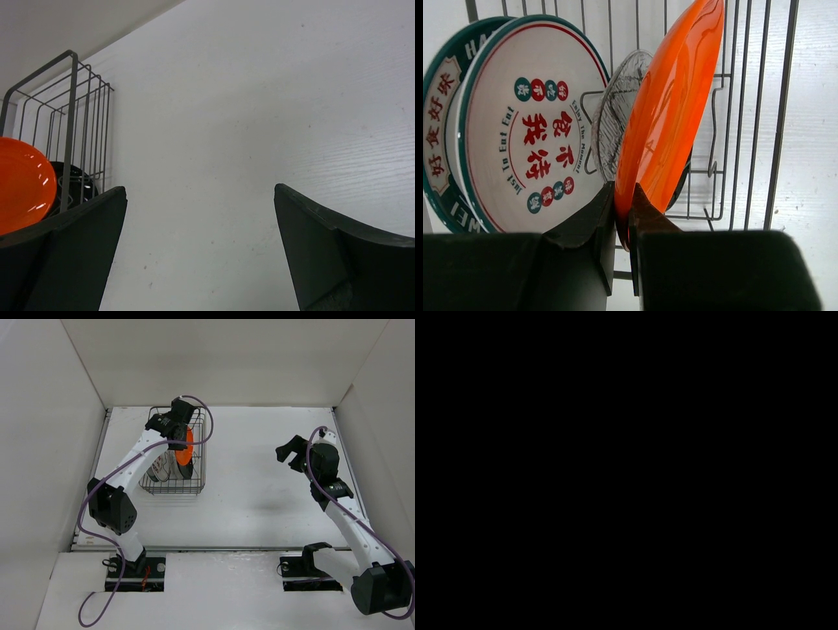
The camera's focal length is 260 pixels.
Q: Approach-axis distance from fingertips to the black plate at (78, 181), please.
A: 0.183 meters
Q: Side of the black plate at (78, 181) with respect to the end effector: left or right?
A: left
